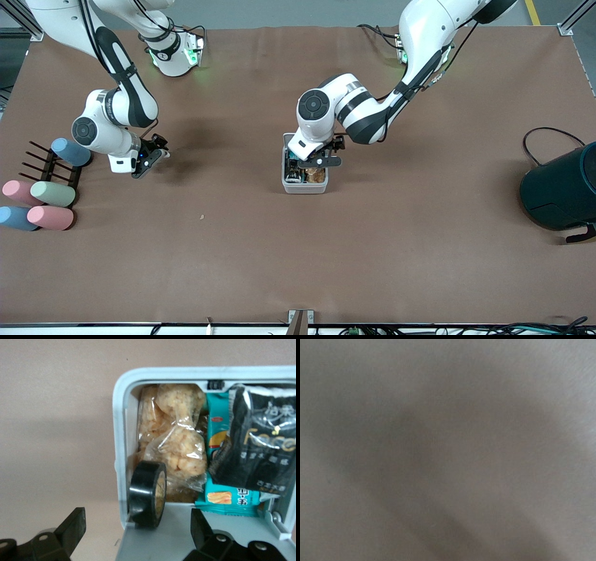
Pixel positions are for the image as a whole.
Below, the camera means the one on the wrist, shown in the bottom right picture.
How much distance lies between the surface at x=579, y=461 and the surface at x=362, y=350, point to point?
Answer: 4.1 inches
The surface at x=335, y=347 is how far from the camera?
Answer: 6.7 inches
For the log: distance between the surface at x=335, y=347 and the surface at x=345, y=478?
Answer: 2.3 inches
